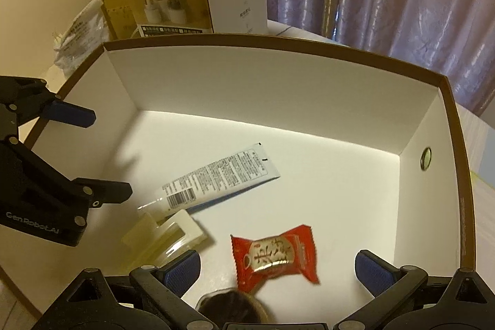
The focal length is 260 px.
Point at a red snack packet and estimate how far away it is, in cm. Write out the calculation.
Pixel: (288, 253)
Edge pixels: (235, 264), (315, 253)
Apparent size = sqrt((315 - 235)**2 + (264 - 253)**2) = 81 px
Physical size ~ 6.6 cm
Depth = focal length * physical size / apparent size = 260 * 6.6 / 81 = 21.2 cm
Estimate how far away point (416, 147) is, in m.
0.216
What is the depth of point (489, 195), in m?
0.240
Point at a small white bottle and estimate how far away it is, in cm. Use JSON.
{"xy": [151, 10], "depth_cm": 22.9}
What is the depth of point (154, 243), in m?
0.203
